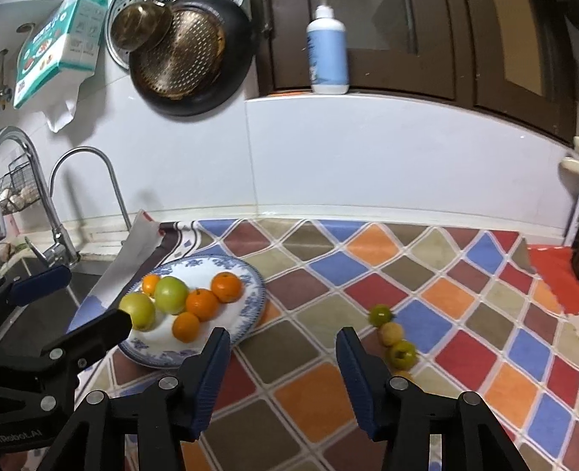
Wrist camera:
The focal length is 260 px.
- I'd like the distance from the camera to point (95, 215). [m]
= 0.522
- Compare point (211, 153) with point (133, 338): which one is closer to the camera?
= point (133, 338)
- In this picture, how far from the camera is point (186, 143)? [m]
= 0.415
